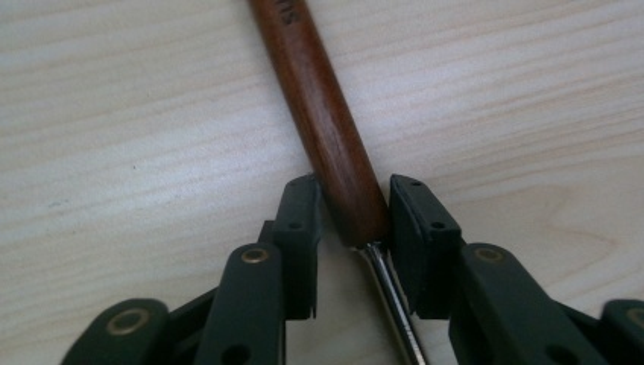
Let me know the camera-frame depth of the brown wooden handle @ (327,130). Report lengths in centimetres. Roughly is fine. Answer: That's 9 centimetres.
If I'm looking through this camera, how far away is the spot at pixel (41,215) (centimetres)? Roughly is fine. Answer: The spot at pixel (41,215) sits about 11 centimetres away.
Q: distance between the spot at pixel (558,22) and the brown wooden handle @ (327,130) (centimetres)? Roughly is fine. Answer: About 9 centimetres.
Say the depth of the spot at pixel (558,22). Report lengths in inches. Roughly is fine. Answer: About 4 inches from the camera.
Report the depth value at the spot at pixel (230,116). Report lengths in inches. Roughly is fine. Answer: I'd say 4 inches.
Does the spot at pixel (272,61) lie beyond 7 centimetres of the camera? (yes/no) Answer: Yes
